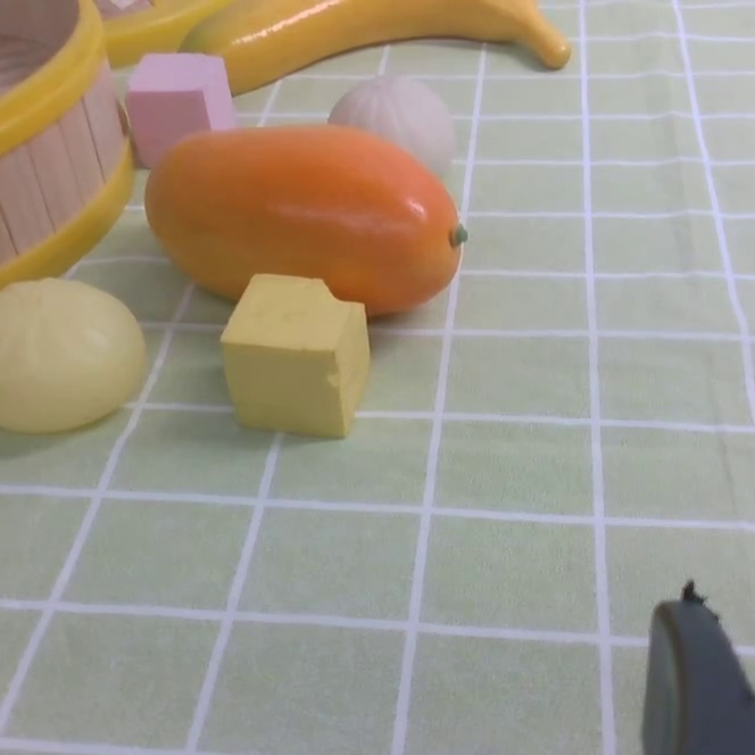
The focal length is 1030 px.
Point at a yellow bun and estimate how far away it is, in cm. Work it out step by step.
Pixel: (47, 359)
Edges: (39, 279), (56, 431)
Apparent size = sqrt((56 - 39)^2 + (431 - 279)^2) = 153 px
Actual size ≈ 4.8 cm
Distance from the camera = focal length * actual size / apparent size = 1030 * 4.8 / 153 = 32.3 cm
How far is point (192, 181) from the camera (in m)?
0.340
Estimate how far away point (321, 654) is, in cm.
25.9
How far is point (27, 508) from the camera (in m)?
0.304
